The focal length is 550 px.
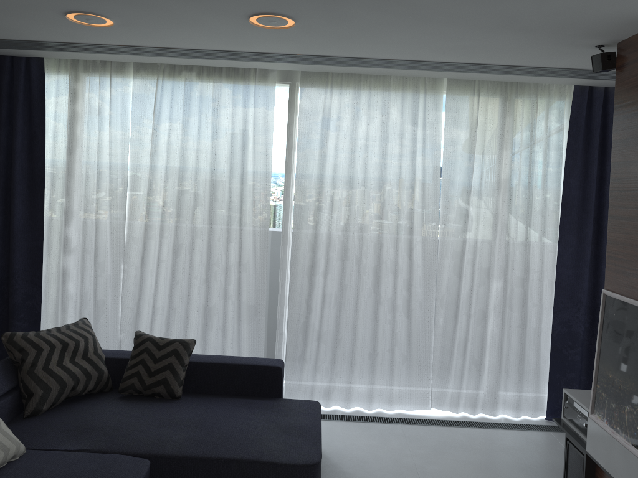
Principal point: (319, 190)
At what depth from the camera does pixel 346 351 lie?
4.21m

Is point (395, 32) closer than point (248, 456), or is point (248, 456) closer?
point (248, 456)

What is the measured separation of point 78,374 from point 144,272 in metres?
1.04

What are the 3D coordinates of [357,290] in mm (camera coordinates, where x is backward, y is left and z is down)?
(-4179, -296, 763)

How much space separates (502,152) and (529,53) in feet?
3.31

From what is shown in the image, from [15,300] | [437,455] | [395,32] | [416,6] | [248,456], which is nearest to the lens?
[416,6]

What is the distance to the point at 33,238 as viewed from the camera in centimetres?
419

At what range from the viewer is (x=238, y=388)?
359 centimetres

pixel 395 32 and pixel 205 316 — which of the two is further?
pixel 205 316

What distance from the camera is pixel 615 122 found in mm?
2985

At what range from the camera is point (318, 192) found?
4.13 metres

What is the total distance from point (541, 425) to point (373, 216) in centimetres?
198

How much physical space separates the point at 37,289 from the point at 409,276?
9.26 feet

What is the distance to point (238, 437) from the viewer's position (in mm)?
2949

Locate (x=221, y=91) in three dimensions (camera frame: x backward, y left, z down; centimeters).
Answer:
(-422, 75, -76)

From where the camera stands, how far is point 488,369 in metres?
4.22

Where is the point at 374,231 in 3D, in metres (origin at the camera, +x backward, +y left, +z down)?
(-4.20, -0.43, 0.32)

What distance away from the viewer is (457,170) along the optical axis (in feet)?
13.9

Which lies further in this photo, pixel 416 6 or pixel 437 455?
pixel 437 455

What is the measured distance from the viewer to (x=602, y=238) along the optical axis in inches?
164

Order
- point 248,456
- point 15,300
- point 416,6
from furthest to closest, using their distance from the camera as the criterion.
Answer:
point 15,300, point 248,456, point 416,6

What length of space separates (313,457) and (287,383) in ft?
4.57

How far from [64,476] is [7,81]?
2.96 metres
